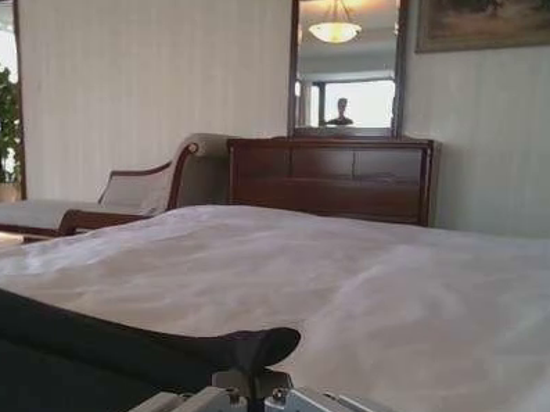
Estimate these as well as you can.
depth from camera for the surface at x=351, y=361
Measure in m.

0.474 metres

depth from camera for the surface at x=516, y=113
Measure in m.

3.176 metres

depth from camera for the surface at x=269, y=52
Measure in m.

3.646 metres

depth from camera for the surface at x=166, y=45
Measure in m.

3.913 metres

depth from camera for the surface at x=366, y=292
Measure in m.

0.675 metres

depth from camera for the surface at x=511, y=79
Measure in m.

3.172 metres

